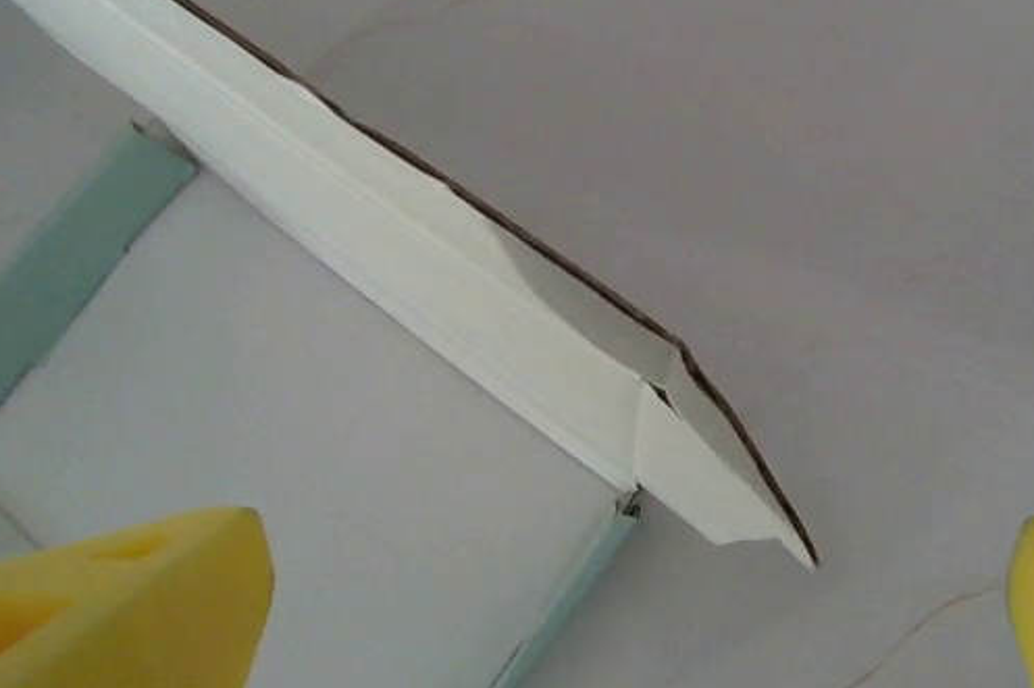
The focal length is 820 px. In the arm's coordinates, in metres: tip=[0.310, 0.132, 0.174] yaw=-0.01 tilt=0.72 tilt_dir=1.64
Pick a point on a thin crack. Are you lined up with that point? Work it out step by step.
Thin crack: pixel (972, 595)
Where the gripper would land if lowered vertically: (676, 497)
Offset right in the picture ≈ 0.085 m
Offset up in the picture ≈ -0.027 m
Picture right, in the arm's axes = (cos(yaw), sin(yaw)) = (cos(-0.01), sin(-0.01)) = (1.000, -0.010)
Picture up, in the arm's axes = (-sin(yaw), cos(yaw)) = (0.010, 1.000)
Move = offset right × picture right + offset up × picture up = 0.085 × (1.000, -0.010) + (-0.027) × (0.010, 1.000) = (0.085, -0.028) m
New position = tip + move = (0.310, 0.132) + (0.085, -0.028) = (0.395, 0.104) m
Length of the move = √(0.085² + (-0.028)²) = 0.089 m
Lined up (within 0.02 m)? 0.089 ≥ 0.02, so no
